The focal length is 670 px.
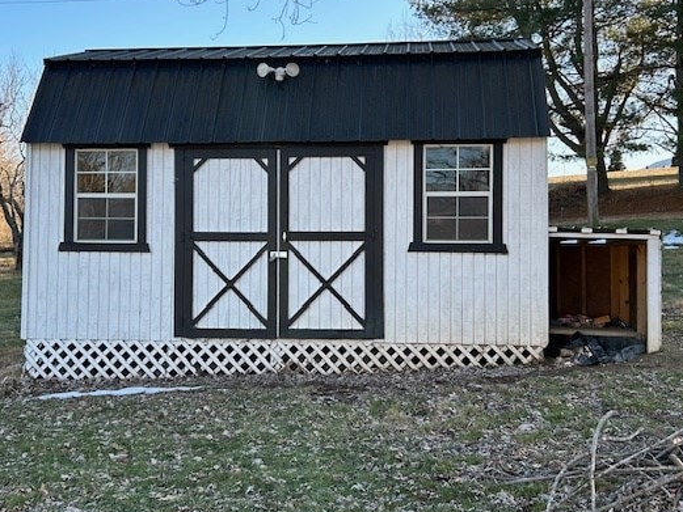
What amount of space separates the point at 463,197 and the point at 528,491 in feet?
12.7

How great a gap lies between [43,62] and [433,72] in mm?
4305

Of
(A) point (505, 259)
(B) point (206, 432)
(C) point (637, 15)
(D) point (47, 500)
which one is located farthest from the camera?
(C) point (637, 15)

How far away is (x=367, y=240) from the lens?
7.11 metres

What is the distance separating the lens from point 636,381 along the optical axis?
6.11 metres

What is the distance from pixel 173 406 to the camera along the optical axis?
5859mm

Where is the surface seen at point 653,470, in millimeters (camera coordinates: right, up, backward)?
(1553, -1072, -3426)

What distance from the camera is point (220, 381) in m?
6.93

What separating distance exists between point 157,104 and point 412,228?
3.08 meters

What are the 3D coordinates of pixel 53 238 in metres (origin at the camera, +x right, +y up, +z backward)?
(-3.16, 0.19, -7.25)

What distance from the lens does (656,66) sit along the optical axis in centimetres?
2206

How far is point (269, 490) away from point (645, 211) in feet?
70.2

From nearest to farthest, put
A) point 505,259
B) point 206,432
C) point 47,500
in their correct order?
point 47,500, point 206,432, point 505,259

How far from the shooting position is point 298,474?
408 centimetres

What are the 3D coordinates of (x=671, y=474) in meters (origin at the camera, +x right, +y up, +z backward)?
(1.63, -1.08, -3.41)

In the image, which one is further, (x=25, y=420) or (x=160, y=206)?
(x=160, y=206)

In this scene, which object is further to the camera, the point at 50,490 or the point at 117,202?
the point at 117,202

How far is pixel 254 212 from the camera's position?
283 inches

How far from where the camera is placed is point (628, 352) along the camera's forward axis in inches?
287

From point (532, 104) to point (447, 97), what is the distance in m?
0.86

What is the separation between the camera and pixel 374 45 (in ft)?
27.3

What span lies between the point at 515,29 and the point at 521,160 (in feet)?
48.5
